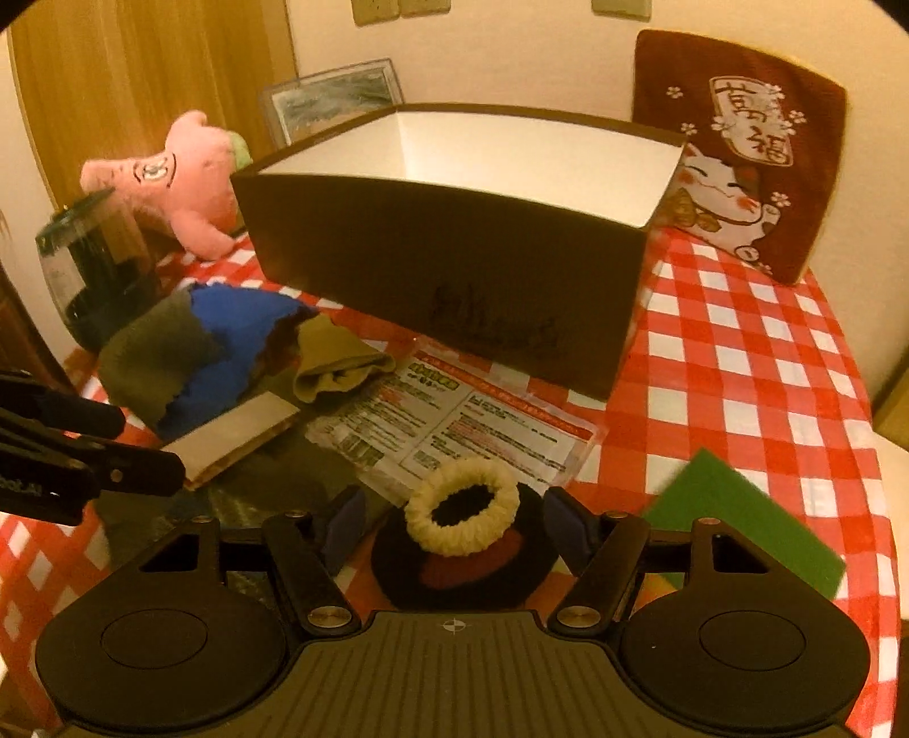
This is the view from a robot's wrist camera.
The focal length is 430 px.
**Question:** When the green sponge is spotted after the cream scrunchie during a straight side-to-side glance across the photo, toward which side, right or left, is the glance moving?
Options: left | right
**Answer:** right

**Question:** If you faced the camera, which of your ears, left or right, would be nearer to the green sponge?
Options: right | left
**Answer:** left

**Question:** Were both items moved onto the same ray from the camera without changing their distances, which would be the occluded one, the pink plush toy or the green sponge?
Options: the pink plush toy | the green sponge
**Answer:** the pink plush toy

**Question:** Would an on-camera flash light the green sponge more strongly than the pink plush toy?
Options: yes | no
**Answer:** yes

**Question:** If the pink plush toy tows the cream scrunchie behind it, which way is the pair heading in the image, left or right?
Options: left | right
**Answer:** left

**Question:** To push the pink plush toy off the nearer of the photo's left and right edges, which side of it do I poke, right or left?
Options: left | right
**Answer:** right

